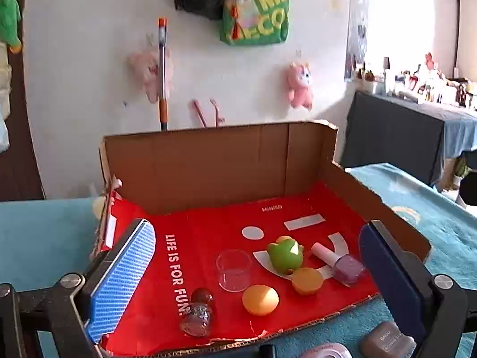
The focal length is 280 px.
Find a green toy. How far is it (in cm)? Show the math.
Pixel: (286, 254)
Endpoints: (272, 264), (301, 245)
Size in pixels = √((301 - 272)² + (264 - 245)²) = 35 px
Actual size ≈ 4.1 cm
Distance from the camera = focal length · actual size / size in pixels = 280 · 4.1 / 35 = 32.8 cm
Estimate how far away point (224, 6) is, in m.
1.069
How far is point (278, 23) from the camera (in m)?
1.163
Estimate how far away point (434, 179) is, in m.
1.118
